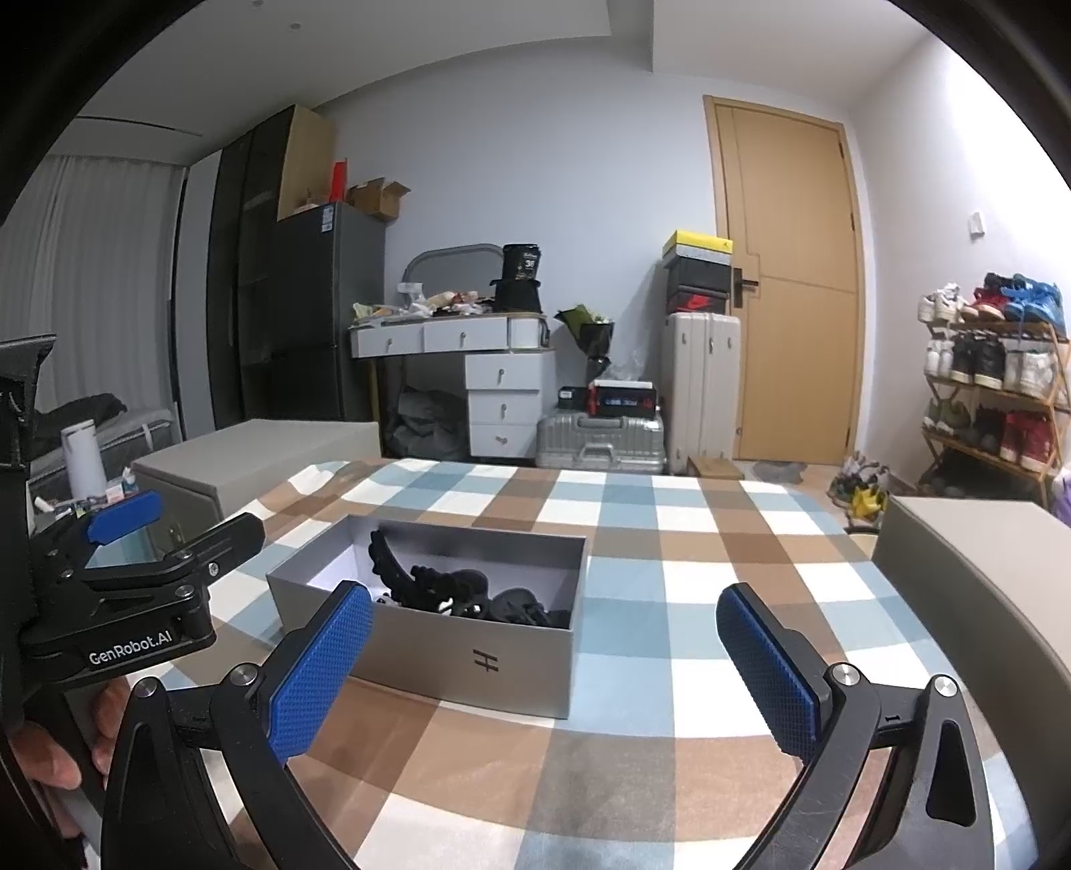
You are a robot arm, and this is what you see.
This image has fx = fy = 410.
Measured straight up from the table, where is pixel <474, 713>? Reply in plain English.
Relative to the table, the height of pixel <474, 713> is 0.0 centimeters.

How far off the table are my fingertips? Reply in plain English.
The fingertips are 11.1 centimeters off the table.

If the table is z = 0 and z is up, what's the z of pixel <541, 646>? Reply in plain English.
Measured up from the table, pixel <541, 646> is at 5.4 centimeters.

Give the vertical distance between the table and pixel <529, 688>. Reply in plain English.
Pixel <529, 688> is 2.4 centimeters above the table.

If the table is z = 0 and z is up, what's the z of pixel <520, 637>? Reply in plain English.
Pixel <520, 637> is 5.8 centimeters above the table.

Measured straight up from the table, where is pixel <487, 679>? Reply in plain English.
Measured up from the table, pixel <487, 679> is at 2.6 centimeters.

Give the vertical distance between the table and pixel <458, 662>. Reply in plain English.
Measured up from the table, pixel <458, 662> is at 3.5 centimeters.

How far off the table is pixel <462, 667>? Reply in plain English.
Relative to the table, the height of pixel <462, 667> is 3.3 centimeters.

